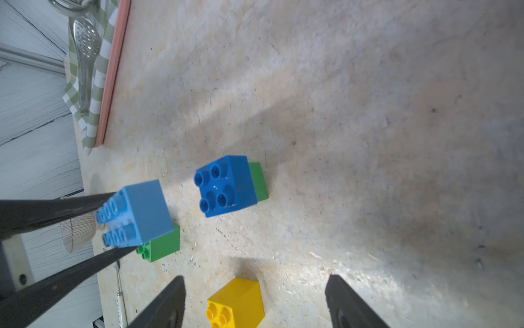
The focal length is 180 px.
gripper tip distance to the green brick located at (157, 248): 0.187 m
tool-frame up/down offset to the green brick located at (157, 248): 0.091 m down
